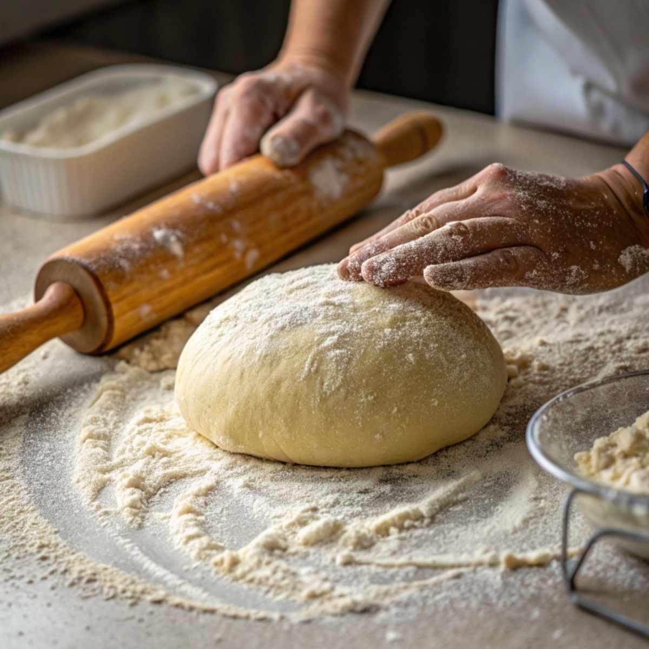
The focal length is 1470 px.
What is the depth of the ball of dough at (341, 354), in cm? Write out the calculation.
Edges: (187, 339), (499, 402)
Physical span ≈ 17.7 cm
Apparent span = √((499 − 187)² + (402 − 339)²) = 318 px
Distance = focal length × physical span ÷ apparent span = 1470 × 17.7 ÷ 318 = 81.8 cm
